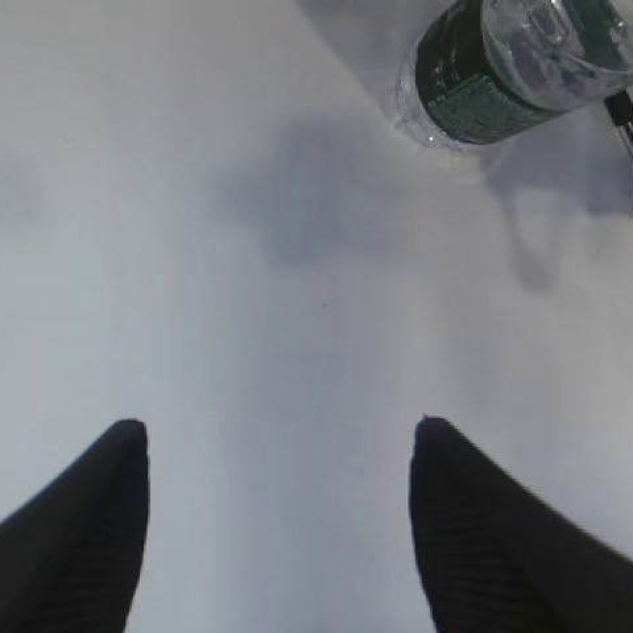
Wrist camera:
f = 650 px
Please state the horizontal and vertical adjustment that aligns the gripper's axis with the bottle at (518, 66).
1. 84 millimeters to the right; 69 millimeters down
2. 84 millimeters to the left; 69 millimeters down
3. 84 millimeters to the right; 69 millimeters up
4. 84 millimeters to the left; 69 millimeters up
3.
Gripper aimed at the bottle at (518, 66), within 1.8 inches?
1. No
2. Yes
1.
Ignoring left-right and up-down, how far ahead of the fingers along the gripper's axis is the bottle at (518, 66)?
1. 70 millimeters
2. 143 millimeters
2.
